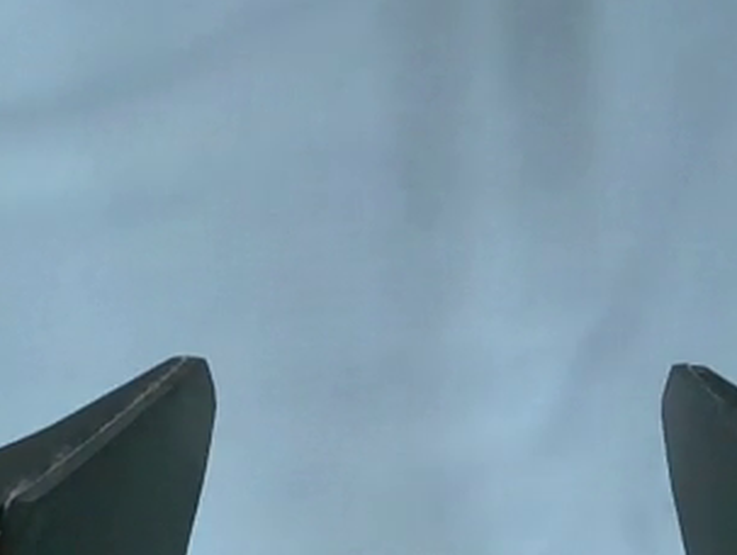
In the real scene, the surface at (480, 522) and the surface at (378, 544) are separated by 35mm, point to point.
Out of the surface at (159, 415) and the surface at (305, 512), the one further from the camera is the surface at (305, 512).
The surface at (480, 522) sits 297mm from the camera.
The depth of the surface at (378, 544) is 309mm.
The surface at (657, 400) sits 272mm from the camera.
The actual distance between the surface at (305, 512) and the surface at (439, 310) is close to 84mm.
